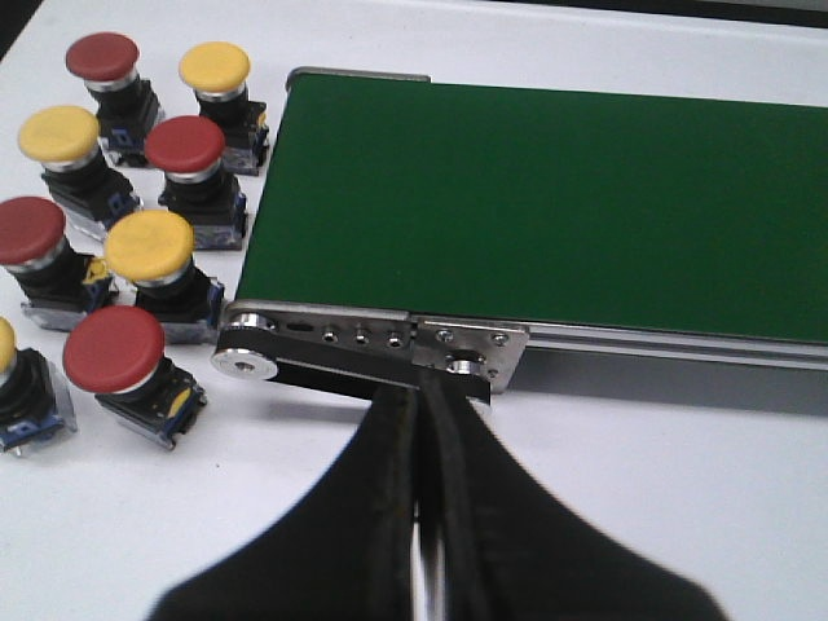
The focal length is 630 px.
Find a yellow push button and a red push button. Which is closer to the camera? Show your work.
Yellow push button: pixel (150, 245), depth ≈ 28.1 cm
Red push button: pixel (188, 142), depth ≈ 31.5 cm
Comparison: 28.1 < 31.5
Closer to the camera: yellow push button
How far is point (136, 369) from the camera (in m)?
0.251
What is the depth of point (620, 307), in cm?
27.8
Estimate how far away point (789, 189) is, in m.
0.319
